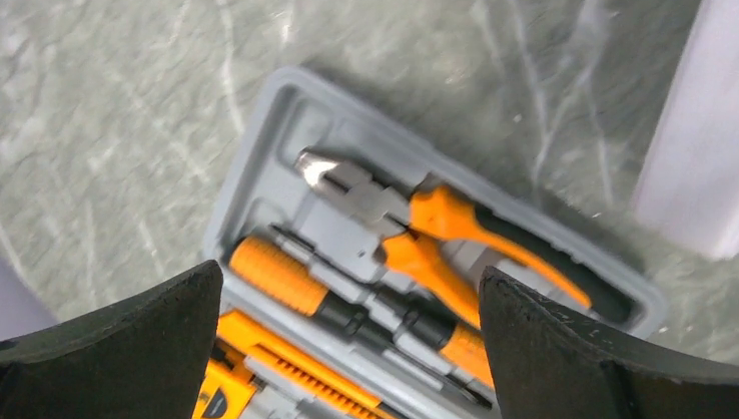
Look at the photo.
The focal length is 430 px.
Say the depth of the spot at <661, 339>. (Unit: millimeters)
209
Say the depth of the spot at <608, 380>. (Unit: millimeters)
69
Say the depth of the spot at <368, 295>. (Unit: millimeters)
221
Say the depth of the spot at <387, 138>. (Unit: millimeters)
189
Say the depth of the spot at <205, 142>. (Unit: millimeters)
237
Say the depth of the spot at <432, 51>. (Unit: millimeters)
192
